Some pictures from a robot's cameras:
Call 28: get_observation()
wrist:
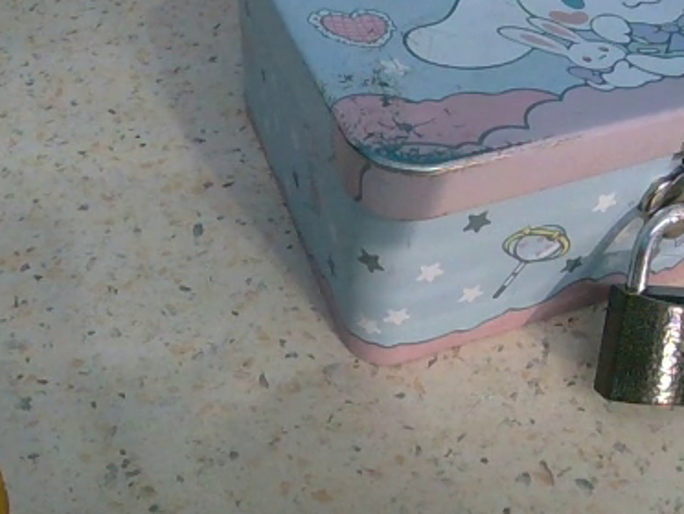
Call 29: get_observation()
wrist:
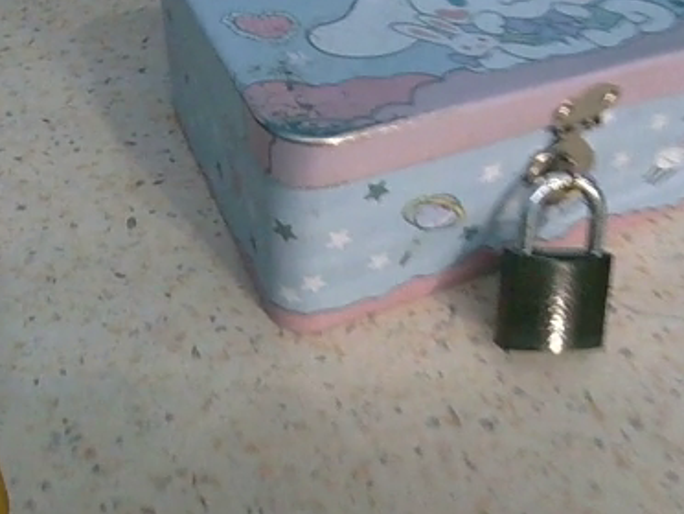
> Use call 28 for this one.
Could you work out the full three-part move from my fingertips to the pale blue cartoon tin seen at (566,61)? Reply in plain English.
5 cm right, 3 cm up and 9 cm forward to get there.
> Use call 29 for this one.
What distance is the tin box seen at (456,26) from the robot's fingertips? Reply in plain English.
Roughly 14 cm.
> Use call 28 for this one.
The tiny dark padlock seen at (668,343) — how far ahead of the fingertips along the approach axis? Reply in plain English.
8 cm or so.
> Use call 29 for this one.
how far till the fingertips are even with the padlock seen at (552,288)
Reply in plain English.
Looks like 10 cm.
